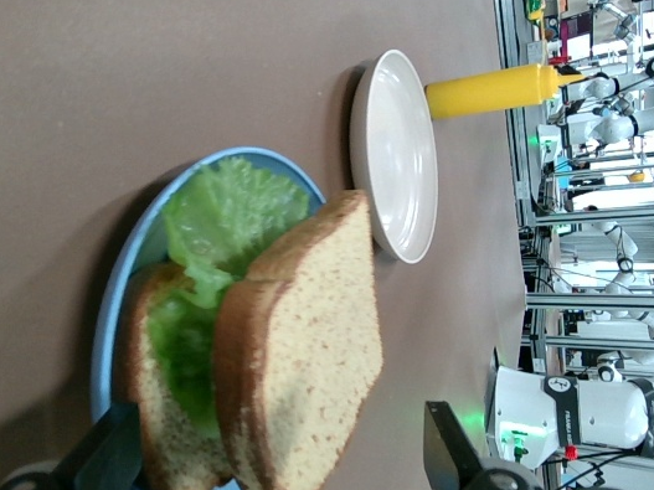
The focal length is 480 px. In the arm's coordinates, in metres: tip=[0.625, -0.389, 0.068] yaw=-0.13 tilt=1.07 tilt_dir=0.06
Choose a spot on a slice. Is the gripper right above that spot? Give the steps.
Slice: pixel (298, 343)
Where the gripper would land: (267, 408)
Error right in the image ≈ 0.023 m
Error up in the image ≈ 0.020 m
Image right, in the arm's axes = (cos(yaw), sin(yaw)) = (cos(-0.13), sin(-0.13)) = (0.992, -0.130)
Image up, in the arm's axes = (-sin(yaw), cos(yaw)) = (0.130, 0.992)
Move = error right × image right + error up × image up = 0.023 × (0.992, -0.130) + 0.020 × (0.130, 0.992) = (0.025, 0.017) m
New position = tip + move = (0.625, -0.389) + (0.025, 0.017) = (0.650, -0.372) m
Length of the move = √(0.025² + 0.017²) = 0.030 m
Lined up (within 0.02 m)? 0.030 ≥ 0.02, so no
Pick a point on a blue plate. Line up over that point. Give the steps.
Blue plate: pixel (145, 243)
Where the gripper would land: (267, 408)
Error right in the image ≈ -0.014 m
Error up in the image ≈ 0.060 m
Image right, in the arm's axes = (cos(yaw), sin(yaw)) = (cos(-0.13), sin(-0.13)) = (0.992, -0.130)
Image up, in the arm's axes = (-sin(yaw), cos(yaw)) = (0.130, 0.992)
Move = error right × image right + error up × image up = -0.014 × (0.992, -0.130) + 0.060 × (0.130, 0.992) = (-0.006, 0.061) m
New position = tip + move = (0.625, -0.389) + (-0.006, 0.061) = (0.619, -0.328) m
Length of the move = √((-0.006)² + 0.061²) = 0.061 m
Lined up before the move (within 0.02 m)? 0.061 ≥ 0.02, so no
